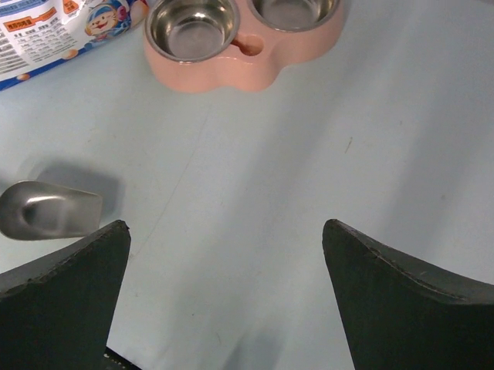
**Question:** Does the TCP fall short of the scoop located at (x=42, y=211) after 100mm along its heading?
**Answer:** yes

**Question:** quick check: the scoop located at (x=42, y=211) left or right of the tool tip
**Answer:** left

